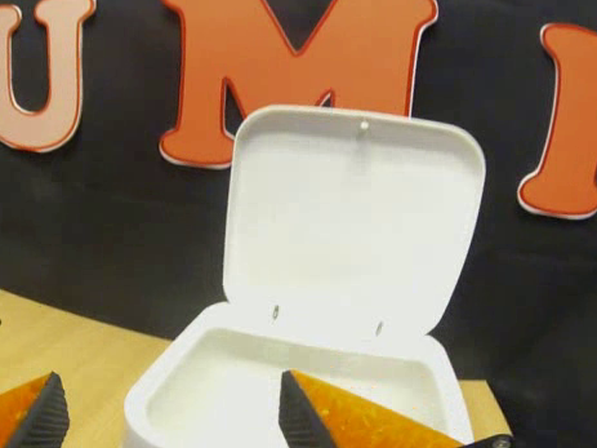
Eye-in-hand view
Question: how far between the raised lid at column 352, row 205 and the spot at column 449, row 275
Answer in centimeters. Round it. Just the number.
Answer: 10

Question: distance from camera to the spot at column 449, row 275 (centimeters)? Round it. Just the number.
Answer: 30

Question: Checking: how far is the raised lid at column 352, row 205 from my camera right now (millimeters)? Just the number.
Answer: 302

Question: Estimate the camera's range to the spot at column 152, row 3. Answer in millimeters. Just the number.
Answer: 439

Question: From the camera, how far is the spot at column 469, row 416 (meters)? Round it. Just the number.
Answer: 0.57

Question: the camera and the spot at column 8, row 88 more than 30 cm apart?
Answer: yes

